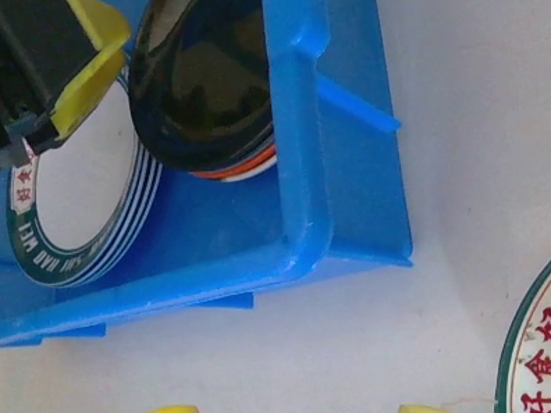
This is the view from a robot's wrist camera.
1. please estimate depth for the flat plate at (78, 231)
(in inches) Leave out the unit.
15.5
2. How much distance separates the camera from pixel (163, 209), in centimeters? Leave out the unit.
37.6
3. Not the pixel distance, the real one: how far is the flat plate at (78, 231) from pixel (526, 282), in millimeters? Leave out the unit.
300
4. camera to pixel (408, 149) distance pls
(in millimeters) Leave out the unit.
261
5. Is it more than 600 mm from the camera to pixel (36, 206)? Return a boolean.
False
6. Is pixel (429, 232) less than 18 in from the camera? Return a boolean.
True
